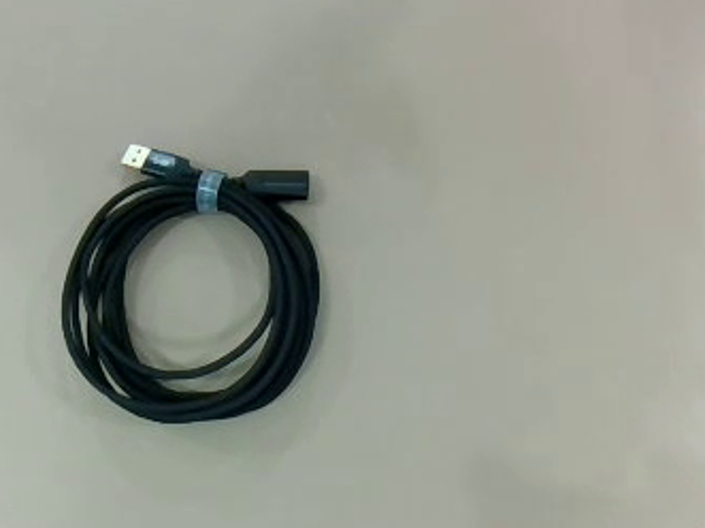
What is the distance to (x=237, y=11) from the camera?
41.8 cm

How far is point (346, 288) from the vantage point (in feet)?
1.26

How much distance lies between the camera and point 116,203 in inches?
14.67

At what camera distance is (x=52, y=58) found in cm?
40.8

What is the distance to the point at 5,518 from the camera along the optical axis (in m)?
0.35

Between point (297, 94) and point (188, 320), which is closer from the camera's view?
point (188, 320)

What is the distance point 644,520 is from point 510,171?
194 millimetres

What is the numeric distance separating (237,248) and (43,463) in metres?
0.15

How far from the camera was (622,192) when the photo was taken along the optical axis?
0.41m

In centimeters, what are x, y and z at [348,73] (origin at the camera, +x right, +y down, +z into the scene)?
(-0.1, -10.3, 41.2)

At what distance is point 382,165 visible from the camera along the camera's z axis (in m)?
0.40

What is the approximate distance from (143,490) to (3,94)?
235 millimetres

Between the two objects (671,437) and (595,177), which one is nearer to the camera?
(671,437)

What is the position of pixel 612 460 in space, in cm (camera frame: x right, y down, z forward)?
(13.5, 9.7, 37.4)

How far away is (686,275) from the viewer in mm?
397

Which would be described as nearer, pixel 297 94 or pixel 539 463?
pixel 539 463

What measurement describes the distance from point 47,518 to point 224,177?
194 mm

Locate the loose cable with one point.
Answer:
[192, 294]
